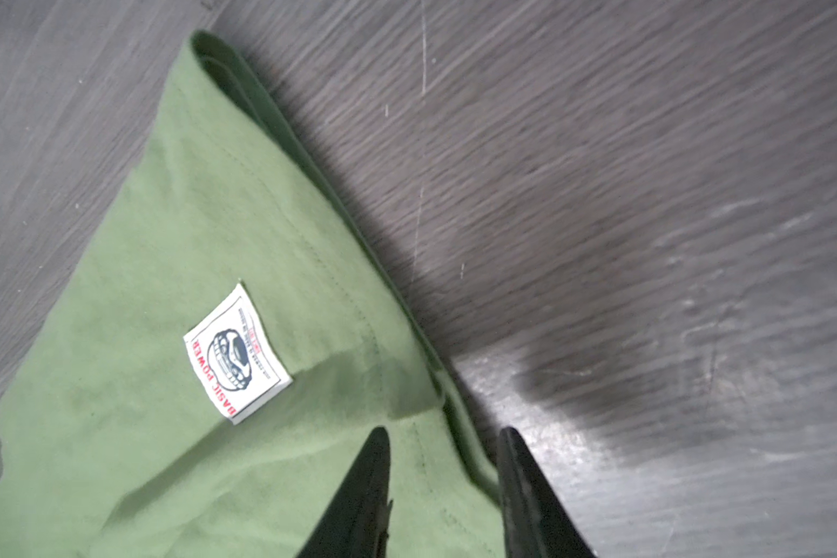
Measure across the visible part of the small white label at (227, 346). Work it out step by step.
Actual span ≈ 3.9 cm
Endpoints: (210, 312), (259, 406)
Apparent span = √((259 − 210)² + (406 − 312)²) = 106 px
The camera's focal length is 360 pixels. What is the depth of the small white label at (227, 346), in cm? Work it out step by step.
Depth = focal length × actual span / apparent span = 360 × 3.9 / 106 = 13.2 cm
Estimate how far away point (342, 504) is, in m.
0.067
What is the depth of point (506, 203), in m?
0.101
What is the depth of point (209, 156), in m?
0.125
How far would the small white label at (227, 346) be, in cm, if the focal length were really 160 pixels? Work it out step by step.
Depth = focal length × actual span / apparent span = 160 × 3.9 / 106 = 5.9 cm
